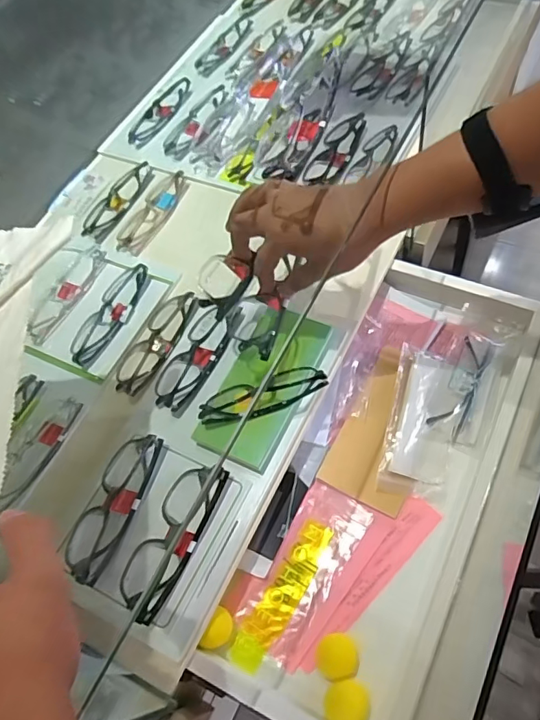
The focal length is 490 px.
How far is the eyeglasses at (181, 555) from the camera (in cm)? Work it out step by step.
Edge pixels: (224, 469), (139, 624)
True size ≈ 17.1 cm
Size in pixels = √((224 − 139)² + (624 − 469)²) = 177 px
Distance = focal length × true size ÷ size in pixels = 490 × 17.1 ÷ 177 = 47.3 cm
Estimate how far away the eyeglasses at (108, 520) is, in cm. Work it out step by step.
Edge pixels: (151, 434), (75, 578)
True size ≈ 16.4 cm
Size in pixels = √((151 − 75)² + (578 − 434)²) = 163 px
Distance = focal length × true size ÷ size in pixels = 490 × 16.4 ÷ 163 = 49.3 cm
